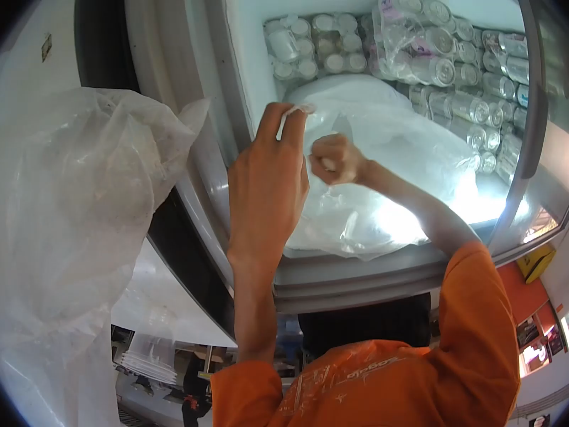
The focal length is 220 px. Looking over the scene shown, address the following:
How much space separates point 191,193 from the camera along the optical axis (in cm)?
18.0

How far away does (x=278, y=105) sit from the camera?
16.3 centimetres

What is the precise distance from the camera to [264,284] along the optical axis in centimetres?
19.3

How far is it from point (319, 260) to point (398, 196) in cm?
16.4

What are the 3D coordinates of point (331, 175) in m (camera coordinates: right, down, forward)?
(0.068, -0.056, 0.309)

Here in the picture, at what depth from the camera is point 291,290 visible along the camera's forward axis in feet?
1.002

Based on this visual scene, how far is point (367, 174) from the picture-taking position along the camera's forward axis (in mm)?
317

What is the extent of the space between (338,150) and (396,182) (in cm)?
10.8

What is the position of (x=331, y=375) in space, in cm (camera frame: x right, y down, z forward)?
(6.4, 22.8, 24.0)

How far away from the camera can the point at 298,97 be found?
655mm

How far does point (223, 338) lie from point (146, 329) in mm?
134

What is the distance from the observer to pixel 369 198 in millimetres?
341

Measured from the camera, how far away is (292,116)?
0.524ft

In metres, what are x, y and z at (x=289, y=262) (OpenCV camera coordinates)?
(0.007, 0.078, 0.341)

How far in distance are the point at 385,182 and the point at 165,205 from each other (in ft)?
1.080

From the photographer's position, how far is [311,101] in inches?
25.08
